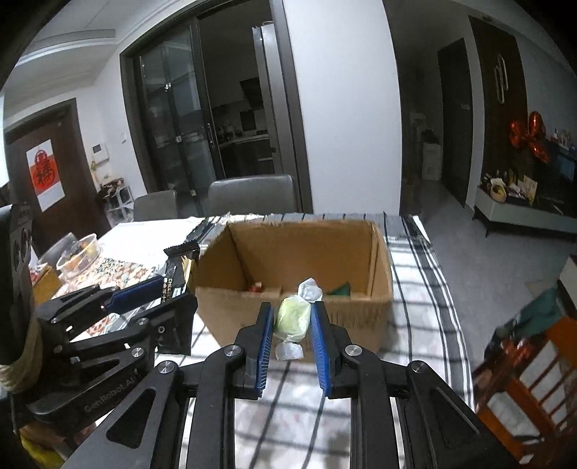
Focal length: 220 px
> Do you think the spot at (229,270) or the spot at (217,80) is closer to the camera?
the spot at (229,270)
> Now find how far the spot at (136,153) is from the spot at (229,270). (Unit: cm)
about 186 centimetres
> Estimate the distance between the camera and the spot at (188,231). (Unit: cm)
about 65 centimetres
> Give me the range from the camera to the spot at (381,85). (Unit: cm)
about 88 centimetres
